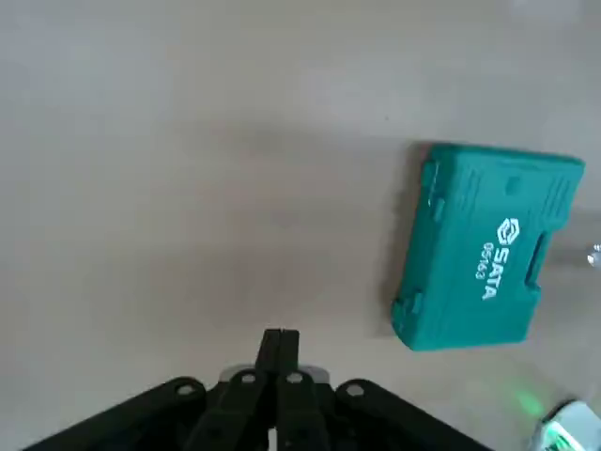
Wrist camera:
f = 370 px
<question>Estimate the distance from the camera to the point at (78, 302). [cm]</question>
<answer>47.5</answer>
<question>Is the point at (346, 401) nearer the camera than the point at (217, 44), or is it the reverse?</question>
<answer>point at (346, 401)</answer>
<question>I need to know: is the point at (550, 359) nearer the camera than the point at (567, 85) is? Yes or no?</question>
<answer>No.</answer>
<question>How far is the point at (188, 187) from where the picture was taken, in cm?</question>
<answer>47.2</answer>
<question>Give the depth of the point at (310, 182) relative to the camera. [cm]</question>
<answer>52.0</answer>
